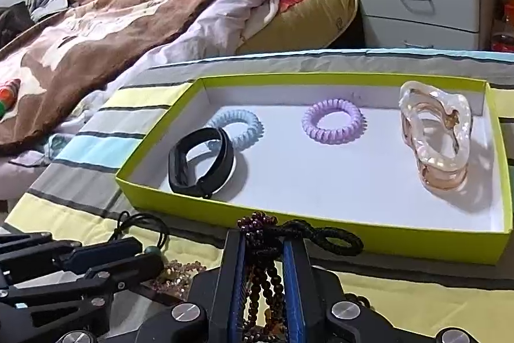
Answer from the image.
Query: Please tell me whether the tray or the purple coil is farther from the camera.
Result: purple coil
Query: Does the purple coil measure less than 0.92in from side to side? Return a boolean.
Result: false
